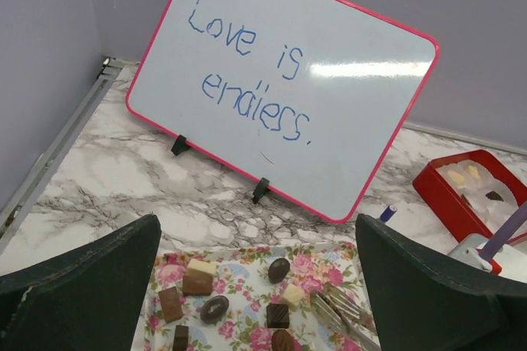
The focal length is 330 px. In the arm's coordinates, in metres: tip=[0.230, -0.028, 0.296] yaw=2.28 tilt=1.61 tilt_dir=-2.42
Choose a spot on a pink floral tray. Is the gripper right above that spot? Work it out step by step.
Pink floral tray: pixel (248, 293)
Where the gripper would land: below the image
Gap right in the image: about 0.045 m
Gap up in the image: about 0.091 m
Image right, in the arm's axes = (cos(yaw), sin(yaw)) = (cos(2.28), sin(2.28)) = (-0.651, 0.759)
Image up, in the arm's axes = (-sin(yaw), cos(yaw)) = (-0.759, -0.651)
Move = gap right * image right + gap up * image up = 0.045 * (-0.651, 0.759) + 0.091 * (-0.759, -0.651) = (-0.098, -0.025) m
Target = tip + move = (0.230, -0.028) + (-0.098, -0.025) = (0.132, -0.053) m
Length of the move = sqrt((-0.098)^2 + (-0.025)^2) = 0.101 m
Lined up (within 0.02 m)? 0.101 >= 0.02, so no
